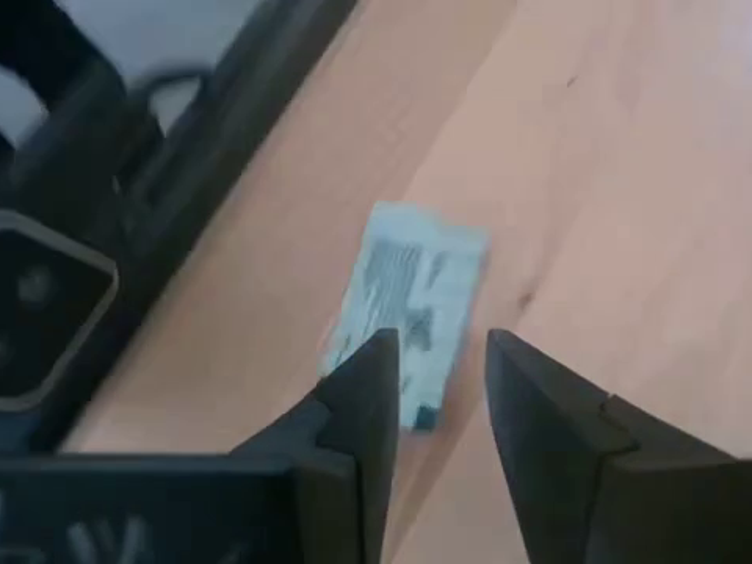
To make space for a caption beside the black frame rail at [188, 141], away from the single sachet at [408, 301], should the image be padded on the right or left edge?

left

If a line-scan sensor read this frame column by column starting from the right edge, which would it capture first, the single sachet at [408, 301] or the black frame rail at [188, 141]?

the single sachet

